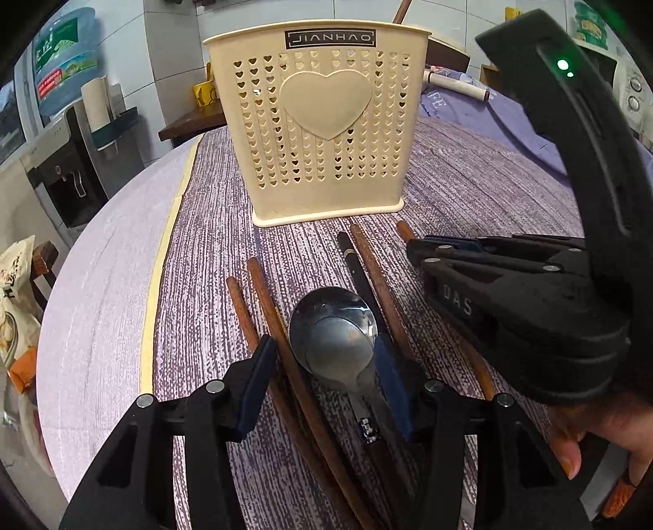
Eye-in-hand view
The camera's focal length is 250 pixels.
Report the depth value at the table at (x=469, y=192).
Approximately 22.9cm.
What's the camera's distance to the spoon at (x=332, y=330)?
Approximately 10.6cm.
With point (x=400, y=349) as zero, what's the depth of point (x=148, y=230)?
Approximately 8.7cm.
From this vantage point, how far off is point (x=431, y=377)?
Approximately 11.7cm.
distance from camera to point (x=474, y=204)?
Approximately 21.5cm.
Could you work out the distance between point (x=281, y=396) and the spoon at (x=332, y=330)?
Approximately 4.6cm.
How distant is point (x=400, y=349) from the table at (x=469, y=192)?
Approximately 20.1cm.
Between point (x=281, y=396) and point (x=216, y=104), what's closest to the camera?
Point (x=281, y=396).
